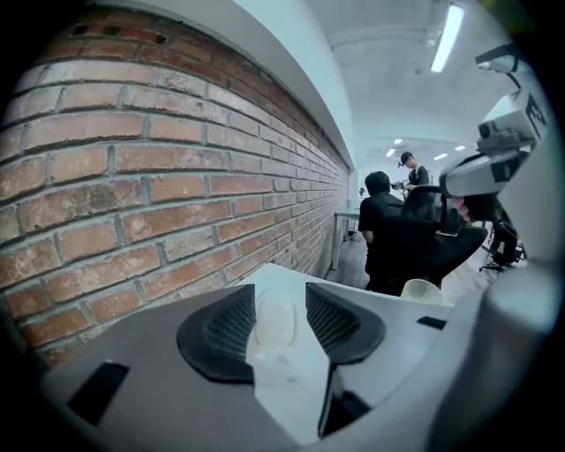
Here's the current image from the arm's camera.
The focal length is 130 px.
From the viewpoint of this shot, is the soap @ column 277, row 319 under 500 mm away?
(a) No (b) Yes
(b) Yes
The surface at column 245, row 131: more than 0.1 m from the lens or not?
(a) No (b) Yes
(b) Yes
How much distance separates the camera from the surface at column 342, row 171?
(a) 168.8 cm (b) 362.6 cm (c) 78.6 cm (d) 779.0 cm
(a) 168.8 cm
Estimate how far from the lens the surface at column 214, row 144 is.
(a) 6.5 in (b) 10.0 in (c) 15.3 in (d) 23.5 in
(b) 10.0 in
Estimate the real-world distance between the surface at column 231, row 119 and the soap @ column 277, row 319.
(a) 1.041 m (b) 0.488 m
(b) 0.488 m
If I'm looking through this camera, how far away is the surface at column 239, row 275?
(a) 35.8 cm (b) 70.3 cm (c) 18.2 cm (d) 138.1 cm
(a) 35.8 cm
